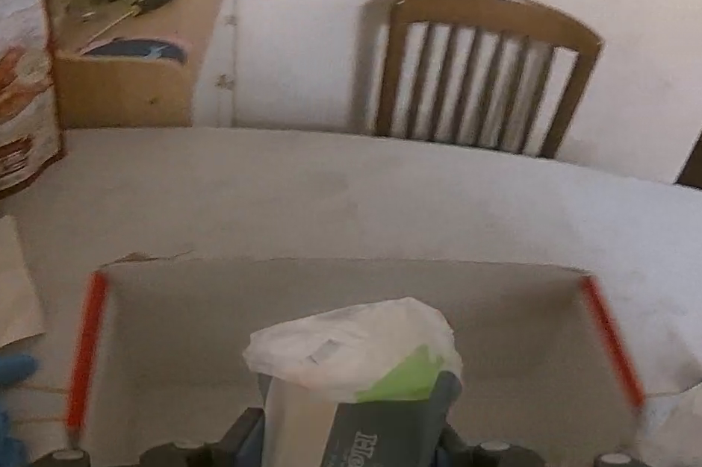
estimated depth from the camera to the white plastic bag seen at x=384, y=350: 15.9 centimetres
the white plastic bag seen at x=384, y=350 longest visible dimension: 5.9 centimetres
